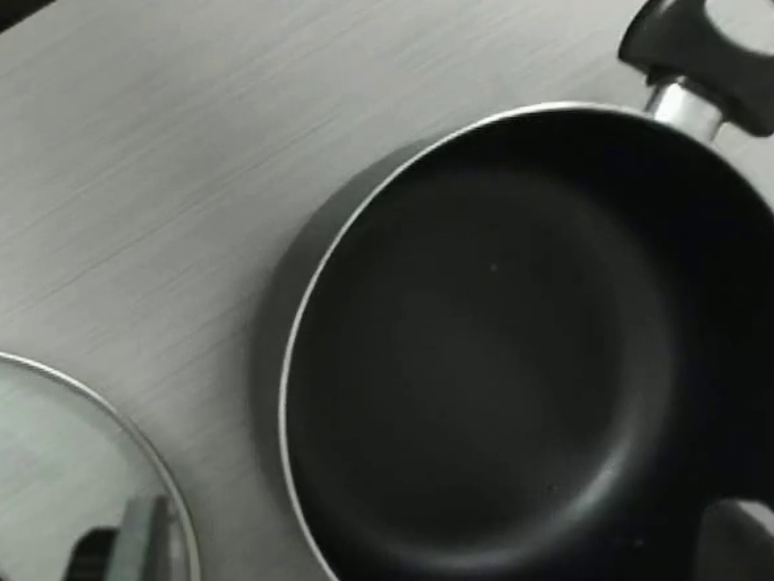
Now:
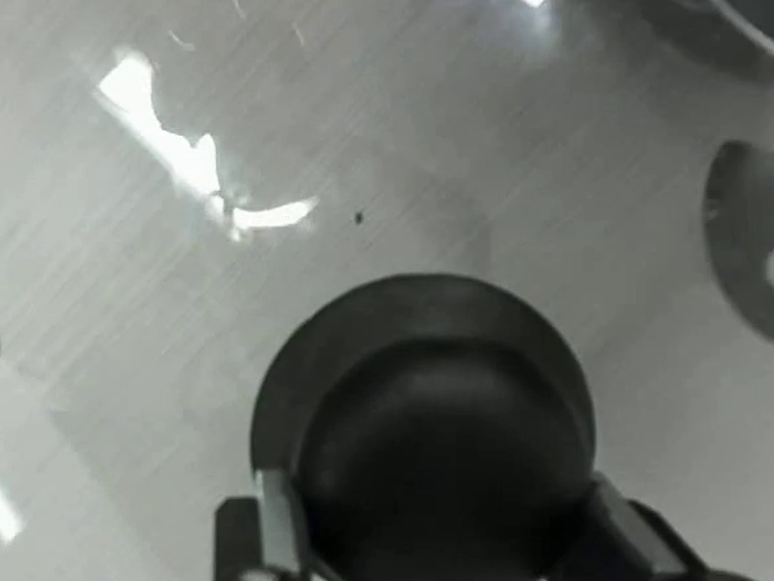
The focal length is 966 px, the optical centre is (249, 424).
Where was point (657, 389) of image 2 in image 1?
out of view
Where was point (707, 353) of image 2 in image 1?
out of view
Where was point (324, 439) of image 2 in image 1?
moved
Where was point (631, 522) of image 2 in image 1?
on the gripper
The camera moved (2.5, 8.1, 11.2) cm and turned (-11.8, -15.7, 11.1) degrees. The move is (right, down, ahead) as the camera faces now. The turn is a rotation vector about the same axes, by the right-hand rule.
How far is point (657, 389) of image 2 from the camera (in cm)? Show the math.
Match in image 1: out of view, so can't triangulate
Depth ≈ 42.4 cm
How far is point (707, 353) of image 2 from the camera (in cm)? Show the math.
Match in image 1: out of view, so can't triangulate
Depth ≈ 41.8 cm
